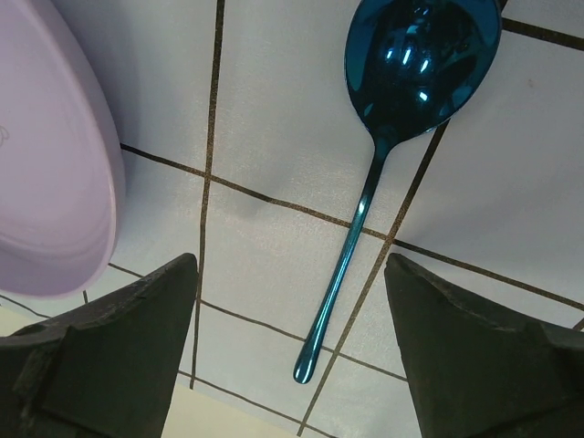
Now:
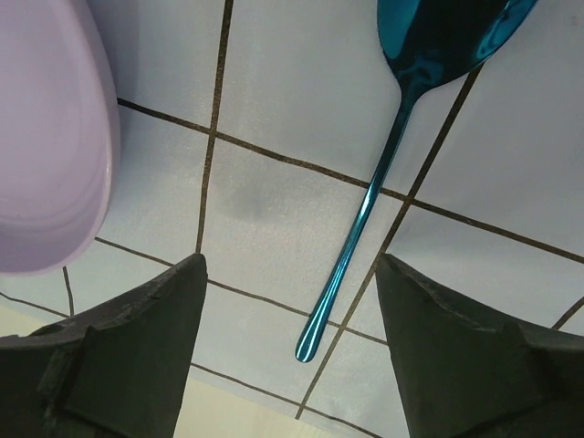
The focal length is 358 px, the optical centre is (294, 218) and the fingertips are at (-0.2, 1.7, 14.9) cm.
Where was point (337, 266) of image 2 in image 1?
[327, 295]
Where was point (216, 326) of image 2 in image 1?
[220, 346]
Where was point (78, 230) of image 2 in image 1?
[94, 258]
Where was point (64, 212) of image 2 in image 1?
[82, 241]
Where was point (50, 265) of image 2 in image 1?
[72, 289]
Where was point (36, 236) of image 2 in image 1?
[59, 262]
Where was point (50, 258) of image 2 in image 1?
[71, 283]
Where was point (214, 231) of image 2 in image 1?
[214, 261]
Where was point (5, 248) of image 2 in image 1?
[33, 273]
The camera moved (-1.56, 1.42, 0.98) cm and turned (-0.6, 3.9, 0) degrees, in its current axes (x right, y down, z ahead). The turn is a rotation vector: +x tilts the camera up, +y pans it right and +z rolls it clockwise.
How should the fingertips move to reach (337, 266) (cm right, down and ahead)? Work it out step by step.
Match in image 1: (327, 295)
Lens distortion: small
Corrected for the turn = (327, 295) rotated by (0.6, -3.9, 0) degrees = (302, 291)
Shift in x = 302 − 337 = -35 px
Pixels from centre = 302 − 294 = 8 px
Depth = (focal length × move right − pixels from centre × move ahead) ÷ shift = (358 × (-1.56) − 8 × 0.98) ÷ (-35) = (-558.48 − 7.84) ÷ (-35) = -566.32 ÷ (-35) = 16.2 cm
Right of the camera = (x − centre x) × depth ÷ focal length = (337 − 294) × 16.2 ÷ 358 = 1.9 cm
Down from the camera = (y − centre y) × depth ÷ focal length = (266 − 218) × 16.2 ÷ 358 = 2.2 cm
Offset = (right, down, depth) − fingertips = (1.9, 2.2, 16.2) − (-0.2, 1.7, 14.9) = (2.1, 0.5, 1.3) cm
Would the fingertips close on that exact spot? maybe
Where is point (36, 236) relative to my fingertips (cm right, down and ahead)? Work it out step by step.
Match in image 1: (59, 262)
Lens distortion: small
Corrected for the turn = (59, 262) rotated by (0.6, -3.9, 0) degrees = (23, 260)
Shift in y = 260 − 236 = 24 px
Pixels from centre = 260 − 218 = 42 px
Depth = (focal length × move down − pixels from centre × move ahead) ÷ shift = (358 × 1.42 − 42 × 0.98) ÷ 24 = (508.36 − 41.16) ÷ 24 = 467.2 ÷ 24 = 19.5 cm
Right of the camera ≈ -14.3 cm
Down from the camera ≈ 1.0 cm
Offset = (right, down, depth) − fingertips = (-14.3, 1.0, 19.5) − (-0.2, 1.7, 14.9) = (-14.1, -0.7, 4.6) cm
Would the fingertips close on that exact spot? no
